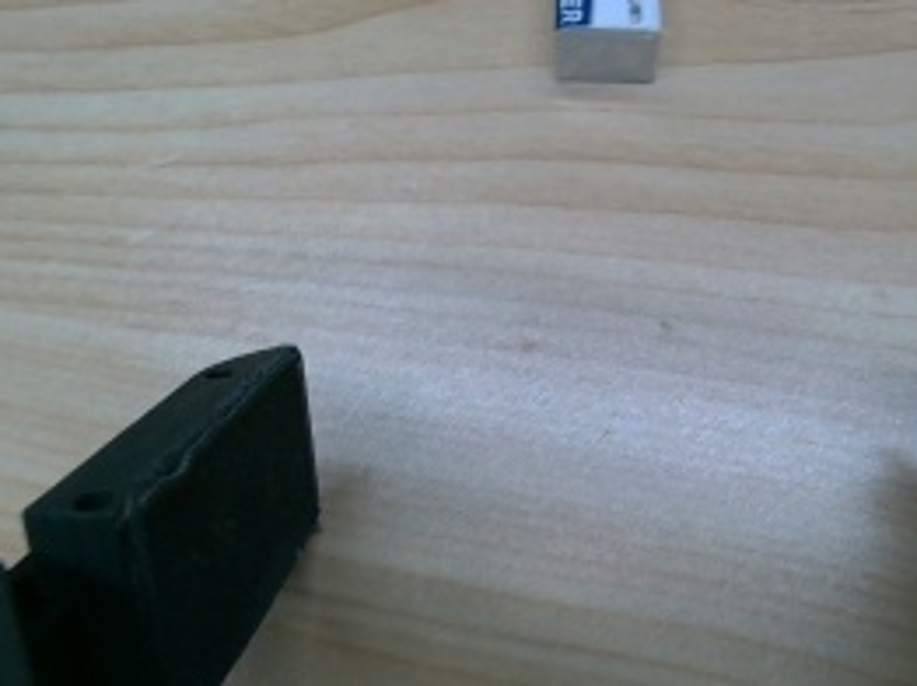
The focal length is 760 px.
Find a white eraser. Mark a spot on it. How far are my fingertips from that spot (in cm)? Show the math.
Where the fingertips would meet: pixel (629, 407), depth ≈ 11.2 cm
White eraser: pixel (610, 22), depth ≈ 12.3 cm
Forward = object depth - fingertip depth = 12.3 - 11.2 = 1.1 cm
Right of the fingertips ≈ -0.2 cm
Down from the fingertips ≈ -6.2 cm
Distance = sqrt(forward^2 + right^2 + down^2) = sqrt(1.1^2 + (-0.2)^2 + (-6.2)^2) = 6.3 cm
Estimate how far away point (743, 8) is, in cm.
14.2
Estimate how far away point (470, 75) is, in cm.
13.4
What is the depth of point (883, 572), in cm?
9.6
